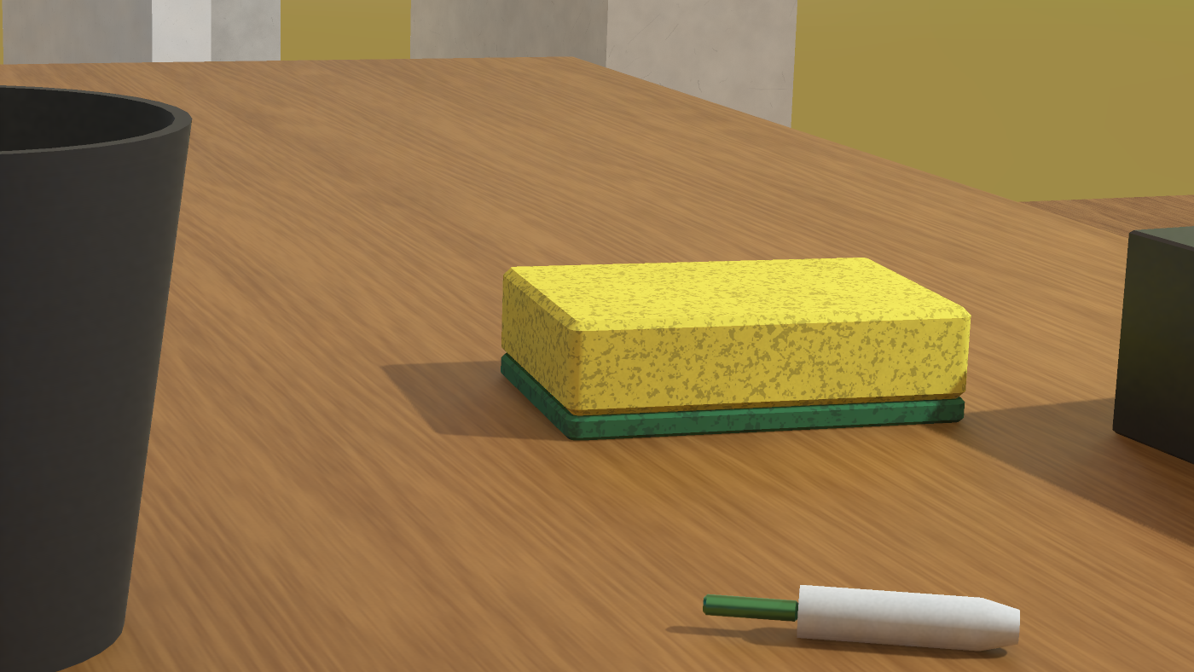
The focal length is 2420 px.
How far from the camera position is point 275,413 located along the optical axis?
60.1 centimetres

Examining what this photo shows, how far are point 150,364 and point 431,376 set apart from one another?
21.5cm

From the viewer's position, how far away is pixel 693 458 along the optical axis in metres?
0.574

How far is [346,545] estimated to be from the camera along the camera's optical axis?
502 millimetres

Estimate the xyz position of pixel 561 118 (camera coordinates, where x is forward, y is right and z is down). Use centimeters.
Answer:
(112.4, -1.6, -10.1)

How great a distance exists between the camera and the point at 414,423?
596 millimetres

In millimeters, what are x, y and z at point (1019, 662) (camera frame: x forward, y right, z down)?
(448, 78, 60)

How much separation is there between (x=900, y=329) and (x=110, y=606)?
0.781 feet

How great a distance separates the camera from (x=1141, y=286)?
1.950ft

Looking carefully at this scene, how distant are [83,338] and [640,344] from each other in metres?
0.200

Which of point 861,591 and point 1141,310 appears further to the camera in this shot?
point 1141,310

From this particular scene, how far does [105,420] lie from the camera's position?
0.418 meters

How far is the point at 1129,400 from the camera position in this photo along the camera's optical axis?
0.602m

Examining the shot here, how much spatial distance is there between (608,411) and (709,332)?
0.031 m

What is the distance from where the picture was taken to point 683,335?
586mm

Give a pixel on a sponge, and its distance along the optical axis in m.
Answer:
[731, 347], 0.590 m

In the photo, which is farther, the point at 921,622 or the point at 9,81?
the point at 9,81
